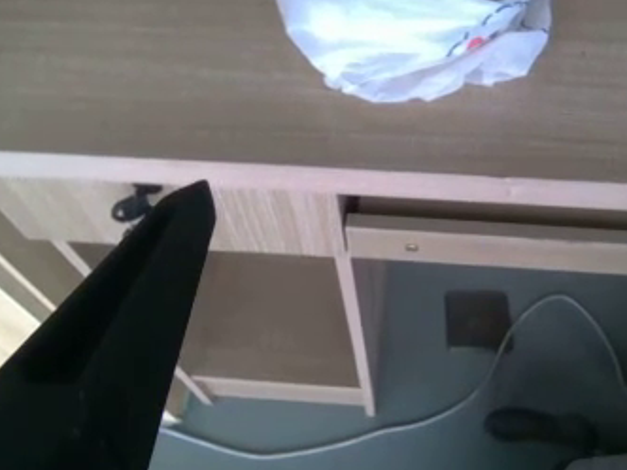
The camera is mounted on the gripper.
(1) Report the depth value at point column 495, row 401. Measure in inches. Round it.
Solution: 39 inches
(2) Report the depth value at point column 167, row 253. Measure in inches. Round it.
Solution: 4 inches
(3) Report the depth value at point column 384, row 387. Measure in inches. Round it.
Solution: 41 inches
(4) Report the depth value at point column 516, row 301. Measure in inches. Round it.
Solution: 43 inches
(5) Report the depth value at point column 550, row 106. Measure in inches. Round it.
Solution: 17 inches
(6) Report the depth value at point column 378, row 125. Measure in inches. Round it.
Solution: 17 inches
